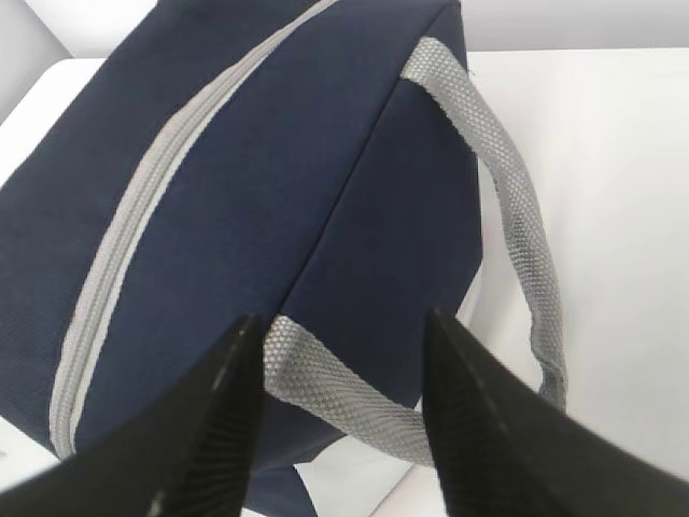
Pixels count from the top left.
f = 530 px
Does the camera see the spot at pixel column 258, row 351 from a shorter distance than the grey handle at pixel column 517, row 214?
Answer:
yes
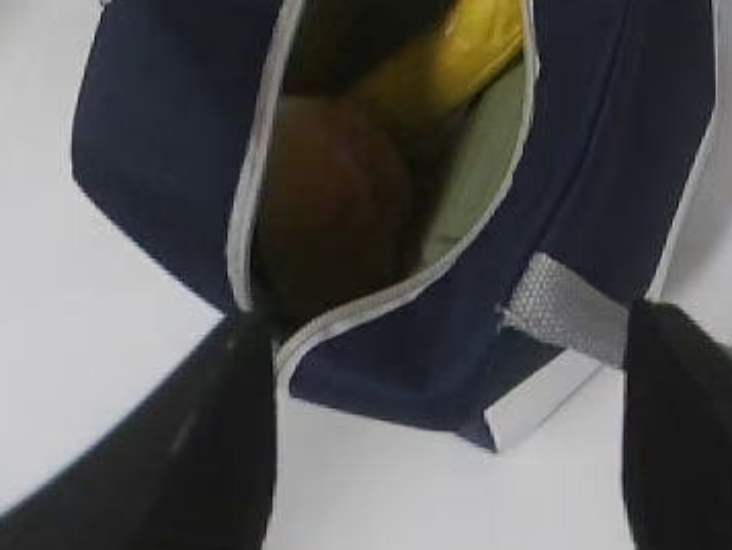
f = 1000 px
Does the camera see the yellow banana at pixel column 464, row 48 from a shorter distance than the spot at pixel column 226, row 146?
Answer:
no
